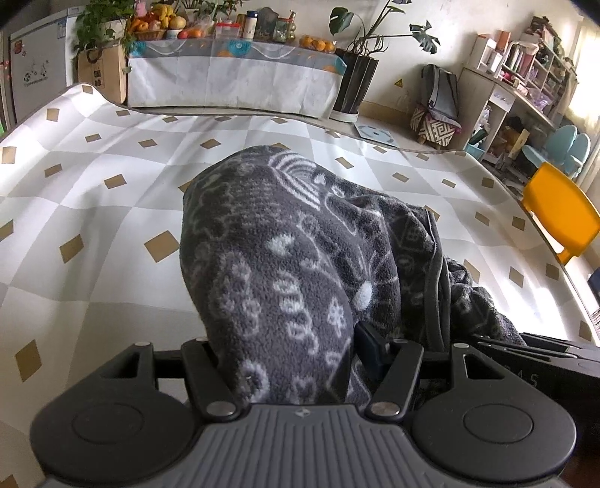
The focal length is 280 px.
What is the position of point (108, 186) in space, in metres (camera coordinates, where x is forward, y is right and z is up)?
(0.435, -0.375, 0.144)

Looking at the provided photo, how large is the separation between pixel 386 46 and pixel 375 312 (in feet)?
6.596

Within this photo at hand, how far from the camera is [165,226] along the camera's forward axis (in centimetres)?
37.1

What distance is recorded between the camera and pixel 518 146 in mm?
1749

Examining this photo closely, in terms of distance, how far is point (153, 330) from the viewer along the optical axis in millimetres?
265

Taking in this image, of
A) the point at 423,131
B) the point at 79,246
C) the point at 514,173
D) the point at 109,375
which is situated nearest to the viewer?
the point at 109,375

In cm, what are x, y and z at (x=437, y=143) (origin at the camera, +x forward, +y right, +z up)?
(170.4, 95.9, 83.4)

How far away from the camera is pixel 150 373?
7.1cm

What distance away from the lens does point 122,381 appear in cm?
6.3

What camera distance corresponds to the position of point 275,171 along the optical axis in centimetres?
14.6

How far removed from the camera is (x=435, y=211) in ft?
1.973

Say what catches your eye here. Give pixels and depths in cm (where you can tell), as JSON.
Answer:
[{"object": "yellow chair", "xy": [558, 217]}, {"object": "checked tablecloth", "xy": [112, 225], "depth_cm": 35.5}, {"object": "dark grey fleece garment", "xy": [284, 243], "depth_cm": 11.2}, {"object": "potted plant", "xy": [354, 86], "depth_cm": 141.6}]

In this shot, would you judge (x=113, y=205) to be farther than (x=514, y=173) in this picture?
No

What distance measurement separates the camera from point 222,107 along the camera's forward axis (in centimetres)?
137.1

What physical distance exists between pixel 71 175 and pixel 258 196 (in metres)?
0.549

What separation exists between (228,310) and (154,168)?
1.816 ft

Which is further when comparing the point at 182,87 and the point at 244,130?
the point at 182,87

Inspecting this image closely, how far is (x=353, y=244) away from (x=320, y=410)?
0.337 feet
